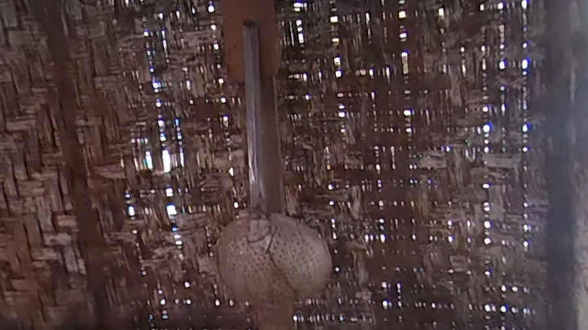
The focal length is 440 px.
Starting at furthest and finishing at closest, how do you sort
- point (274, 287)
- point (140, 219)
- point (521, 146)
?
point (140, 219), point (521, 146), point (274, 287)

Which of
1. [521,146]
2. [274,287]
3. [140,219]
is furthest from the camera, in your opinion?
[140,219]

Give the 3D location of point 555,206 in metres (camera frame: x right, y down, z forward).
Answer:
(0.447, 0.070, 0.745)

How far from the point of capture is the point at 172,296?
93.5 cm

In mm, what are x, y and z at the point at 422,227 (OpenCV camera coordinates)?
(248, 121, 843)

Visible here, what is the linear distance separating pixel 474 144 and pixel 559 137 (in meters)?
0.132

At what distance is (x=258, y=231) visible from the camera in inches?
25.83

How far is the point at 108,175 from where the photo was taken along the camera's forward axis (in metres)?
0.880

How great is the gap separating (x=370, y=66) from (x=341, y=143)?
150 mm

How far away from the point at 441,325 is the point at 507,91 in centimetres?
46.1

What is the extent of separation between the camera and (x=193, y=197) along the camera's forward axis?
2.849 ft

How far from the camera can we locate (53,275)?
0.957m

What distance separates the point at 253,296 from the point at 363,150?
33.2 centimetres

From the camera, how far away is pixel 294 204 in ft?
2.832

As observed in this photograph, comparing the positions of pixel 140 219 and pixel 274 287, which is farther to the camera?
pixel 140 219

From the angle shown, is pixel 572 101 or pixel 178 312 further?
pixel 178 312

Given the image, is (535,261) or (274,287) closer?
(274,287)

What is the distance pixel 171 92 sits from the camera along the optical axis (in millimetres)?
839

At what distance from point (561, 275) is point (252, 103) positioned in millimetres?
610

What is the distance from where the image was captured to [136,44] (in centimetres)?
83.1

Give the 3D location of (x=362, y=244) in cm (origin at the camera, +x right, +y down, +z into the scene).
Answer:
(13.5, 15.7, 86.5)

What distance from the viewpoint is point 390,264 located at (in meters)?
0.864

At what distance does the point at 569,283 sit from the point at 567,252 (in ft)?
0.209
